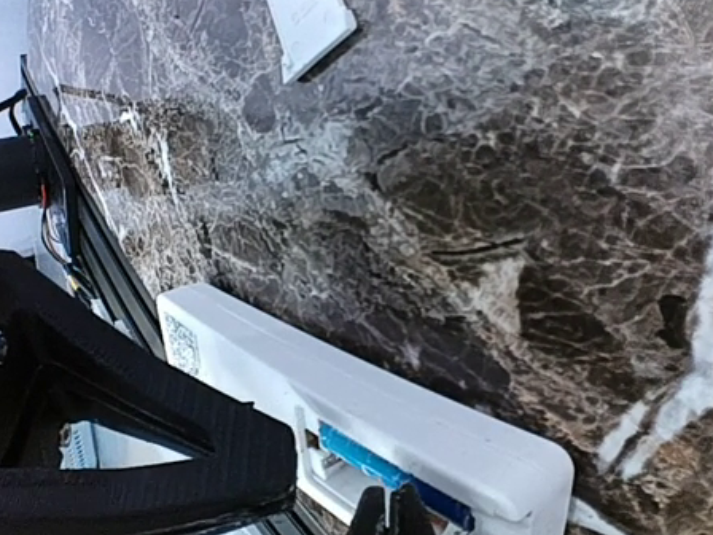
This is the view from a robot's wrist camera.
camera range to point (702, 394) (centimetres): 7.0
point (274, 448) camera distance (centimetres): 9.9
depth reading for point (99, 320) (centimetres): 10.5
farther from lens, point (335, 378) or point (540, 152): point (335, 378)
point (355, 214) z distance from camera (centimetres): 12.2
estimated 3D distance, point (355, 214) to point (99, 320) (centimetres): 6.1
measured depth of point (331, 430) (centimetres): 11.6
